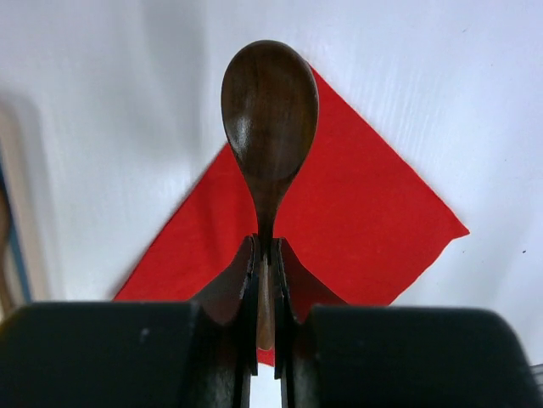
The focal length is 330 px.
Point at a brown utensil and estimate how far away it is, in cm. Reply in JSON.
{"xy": [268, 97], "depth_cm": 11.3}
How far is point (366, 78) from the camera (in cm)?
19.4
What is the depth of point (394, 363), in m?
0.030
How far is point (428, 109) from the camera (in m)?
0.214
